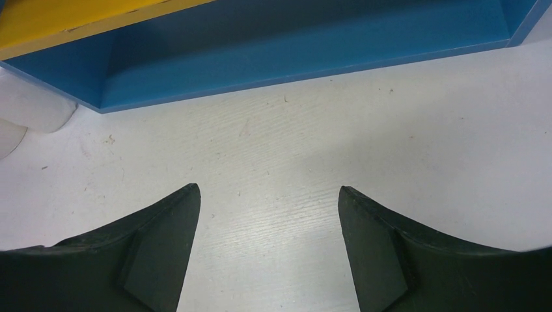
Q1. Along the gripper's pointing direction, would the lowest yellow board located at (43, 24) lie beyond a 29 centimetres advance?
A1. no

Q2. Relative to my gripper, is the lowest yellow board on the left or the right?
A2. left

